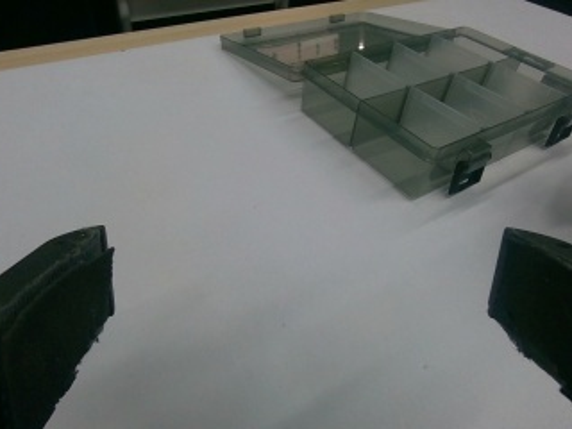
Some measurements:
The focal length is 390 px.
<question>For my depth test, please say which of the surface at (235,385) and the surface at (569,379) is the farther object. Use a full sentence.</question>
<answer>Of the surface at (235,385) and the surface at (569,379), the camera is farther from the surface at (235,385).</answer>
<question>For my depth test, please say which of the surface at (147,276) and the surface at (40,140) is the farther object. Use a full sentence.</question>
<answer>Of the surface at (147,276) and the surface at (40,140), the camera is farther from the surface at (40,140).</answer>
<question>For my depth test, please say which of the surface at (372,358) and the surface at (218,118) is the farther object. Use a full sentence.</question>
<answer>Of the surface at (372,358) and the surface at (218,118), the camera is farther from the surface at (218,118).</answer>
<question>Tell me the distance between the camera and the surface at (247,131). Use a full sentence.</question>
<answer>The z-distance from the camera to the surface at (247,131) is 300 millimetres.</answer>
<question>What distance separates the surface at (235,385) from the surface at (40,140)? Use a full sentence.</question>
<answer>The surface at (235,385) and the surface at (40,140) are 229 millimetres apart.</answer>
